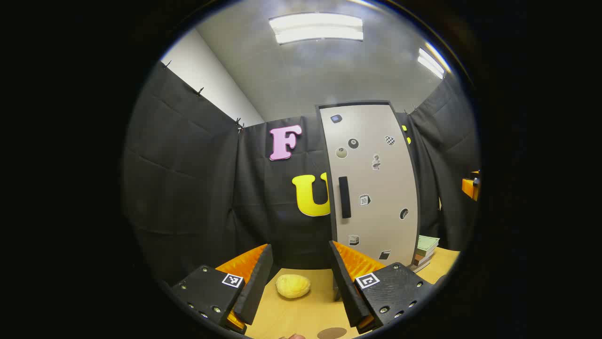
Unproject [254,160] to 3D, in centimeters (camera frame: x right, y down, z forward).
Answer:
(-38.6, -10.9, 124.6)

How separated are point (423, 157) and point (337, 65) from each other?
2118mm

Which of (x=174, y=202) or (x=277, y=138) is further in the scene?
(x=277, y=138)

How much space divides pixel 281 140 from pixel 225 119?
674 mm

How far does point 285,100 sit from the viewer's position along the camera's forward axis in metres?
2.71

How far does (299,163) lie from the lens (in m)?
1.14

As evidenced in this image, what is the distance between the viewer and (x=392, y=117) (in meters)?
0.57

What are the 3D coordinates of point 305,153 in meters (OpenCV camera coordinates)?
(0.050, -0.167, 1.170)

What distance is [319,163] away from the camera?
3.633 ft

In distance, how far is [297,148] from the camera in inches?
47.52

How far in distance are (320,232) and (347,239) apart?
45.8 centimetres

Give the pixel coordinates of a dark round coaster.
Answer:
(331, 334)

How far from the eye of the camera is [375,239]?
0.47 metres

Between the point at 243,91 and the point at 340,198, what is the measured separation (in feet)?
9.75

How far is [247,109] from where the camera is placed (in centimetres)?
249.2

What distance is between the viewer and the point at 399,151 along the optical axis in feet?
1.74

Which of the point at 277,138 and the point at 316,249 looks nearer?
the point at 316,249

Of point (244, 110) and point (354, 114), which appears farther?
point (244, 110)
